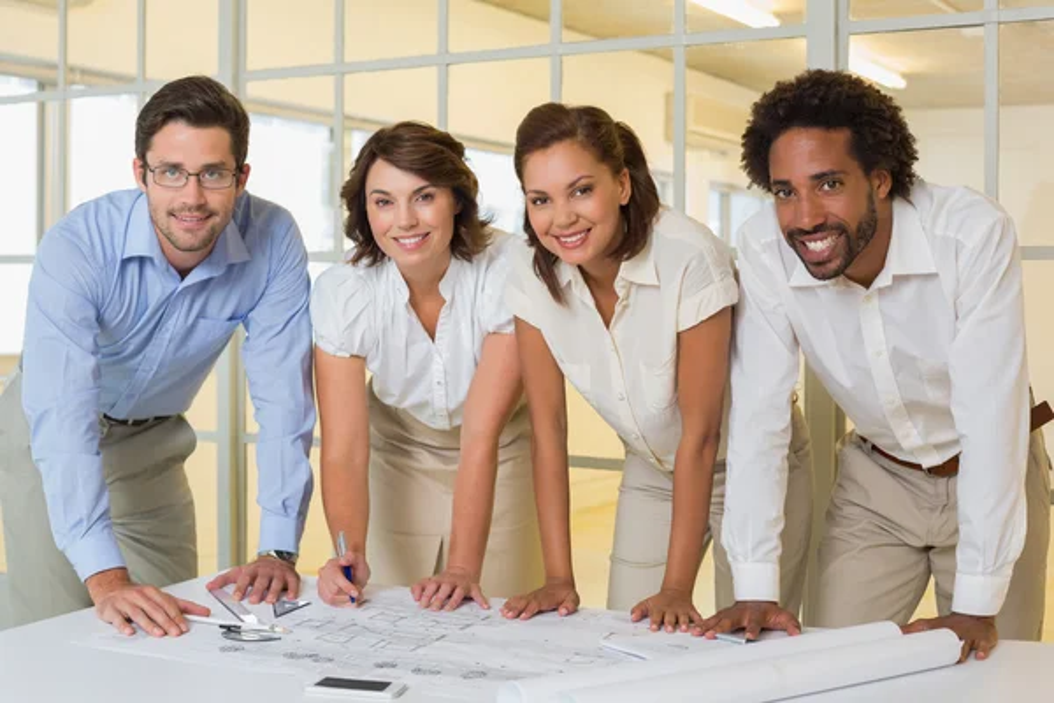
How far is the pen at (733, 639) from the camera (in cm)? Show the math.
Edge pixels: (714, 638), (756, 641)
Actual size across the view ≈ 6.3 cm
Size in the image = √((756 - 714)² + (641 - 638)²) = 42 px
Focal length ≈ 1230 px
Depth = focal length · actual size / size in the image = 1230 · 6.3 / 42 = 184.5 cm
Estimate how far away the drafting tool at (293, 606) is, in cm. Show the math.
Edge pixels: (273, 616), (311, 602)
Actual size across the view ≈ 6.7 cm
Size in the image = √((311 - 273)² + (616 - 602)²) = 40 px
Depth = focal length · actual size / size in the image = 1230 · 6.7 / 40 = 206.0 cm
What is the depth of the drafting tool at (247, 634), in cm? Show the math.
Edge pixels: (221, 632), (281, 638)
Actual size across the view ≈ 9.2 cm
Size in the image = √((281 - 221)² + (638 - 632)²) = 60 px
Depth = focal length · actual size / size in the image = 1230 · 9.2 / 60 = 188.6 cm
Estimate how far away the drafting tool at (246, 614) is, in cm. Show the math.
Edge pixels: (212, 590), (278, 633)
Actual size across the view ≈ 13.1 cm
Size in the image = √((278 - 212)² + (633 - 590)²) = 79 px
Depth = focal length · actual size / size in the image = 1230 · 13.1 / 79 = 204.0 cm
